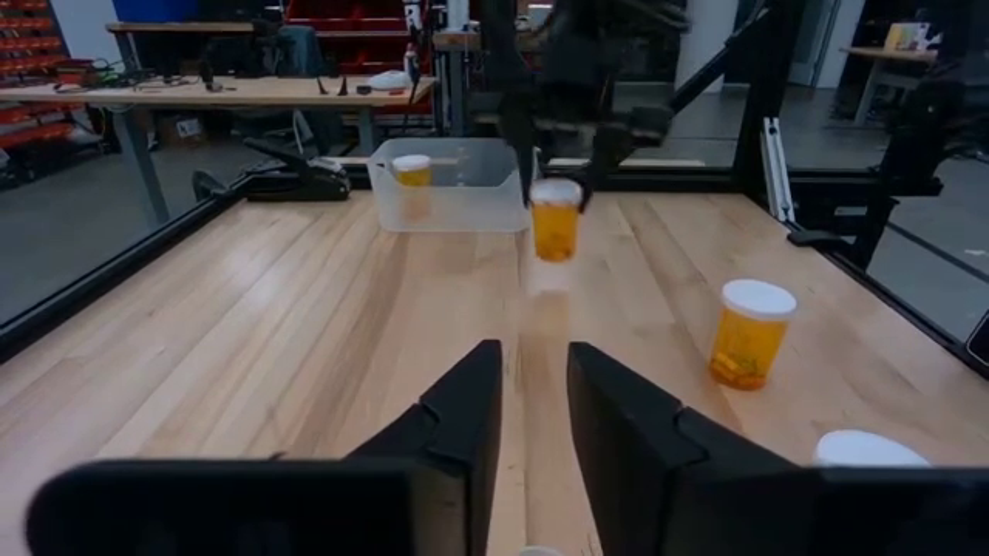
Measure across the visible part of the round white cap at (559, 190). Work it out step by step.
True size: about 4.5 cm
Edge pixels: (530, 189), (581, 192)
Size in the image = sqrt((581 - 530)^2 + (192 - 189)^2) = 51 px
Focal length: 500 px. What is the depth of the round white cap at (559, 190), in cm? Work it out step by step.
Distance = focal length * true size / size in the image = 500 * 4.5 / 51 = 44.1 cm
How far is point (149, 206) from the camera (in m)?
2.62
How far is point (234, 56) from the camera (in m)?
2.85
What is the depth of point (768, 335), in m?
0.33
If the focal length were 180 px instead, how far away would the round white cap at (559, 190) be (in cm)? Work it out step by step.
Distance = focal length * true size / size in the image = 180 * 4.5 / 51 = 15.9 cm
